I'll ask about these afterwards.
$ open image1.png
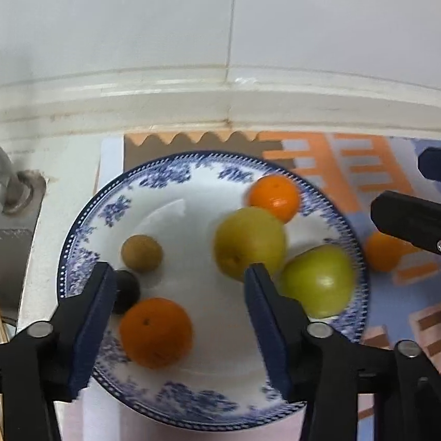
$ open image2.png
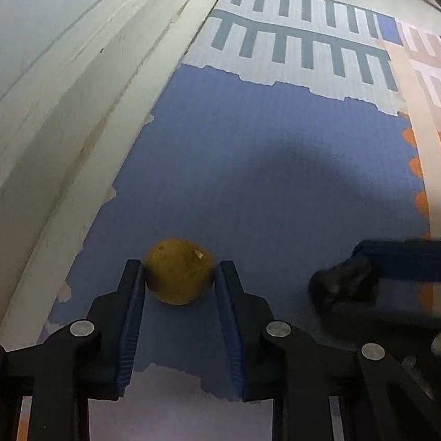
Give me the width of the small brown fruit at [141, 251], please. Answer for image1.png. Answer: 2.8 cm
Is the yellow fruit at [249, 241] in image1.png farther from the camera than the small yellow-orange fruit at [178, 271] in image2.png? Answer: yes
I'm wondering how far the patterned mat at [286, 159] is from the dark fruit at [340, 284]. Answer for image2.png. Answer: 8.2 cm
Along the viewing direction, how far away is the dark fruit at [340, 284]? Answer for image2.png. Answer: 10.8 cm
